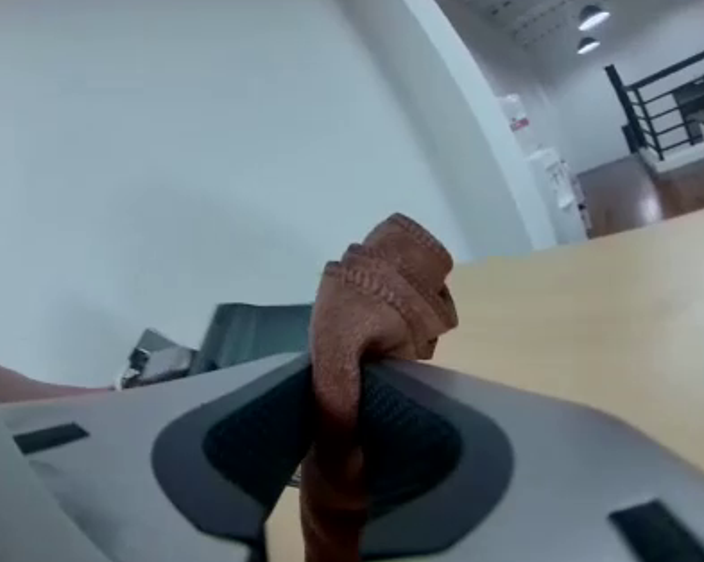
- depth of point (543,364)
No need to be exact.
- ~0.38 m.
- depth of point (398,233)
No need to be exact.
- ~0.11 m.
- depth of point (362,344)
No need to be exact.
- ~0.10 m.
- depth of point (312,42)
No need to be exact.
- ~0.82 m.
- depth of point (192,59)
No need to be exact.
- ~0.54 m.
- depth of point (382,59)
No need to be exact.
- ~1.08 m.
